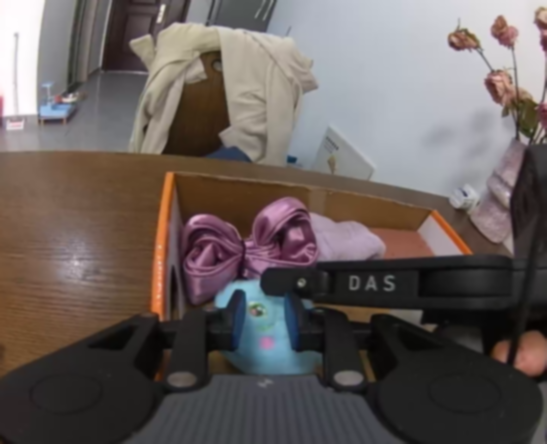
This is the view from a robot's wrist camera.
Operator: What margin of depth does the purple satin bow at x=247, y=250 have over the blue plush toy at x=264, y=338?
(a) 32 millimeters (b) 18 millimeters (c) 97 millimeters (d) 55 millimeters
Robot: c
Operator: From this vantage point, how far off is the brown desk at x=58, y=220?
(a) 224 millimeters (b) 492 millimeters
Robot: a
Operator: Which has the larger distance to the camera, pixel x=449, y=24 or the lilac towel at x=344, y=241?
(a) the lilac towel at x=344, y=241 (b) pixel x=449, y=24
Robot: b
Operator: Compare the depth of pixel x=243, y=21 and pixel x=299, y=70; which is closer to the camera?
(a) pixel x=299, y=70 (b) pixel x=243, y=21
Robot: a
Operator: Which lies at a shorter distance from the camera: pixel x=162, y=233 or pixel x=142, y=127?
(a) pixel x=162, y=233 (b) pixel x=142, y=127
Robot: a
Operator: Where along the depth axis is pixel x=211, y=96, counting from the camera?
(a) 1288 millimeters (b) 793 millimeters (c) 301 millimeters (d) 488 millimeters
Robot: b
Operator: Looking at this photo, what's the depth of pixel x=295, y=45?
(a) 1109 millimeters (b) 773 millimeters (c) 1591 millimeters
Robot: b
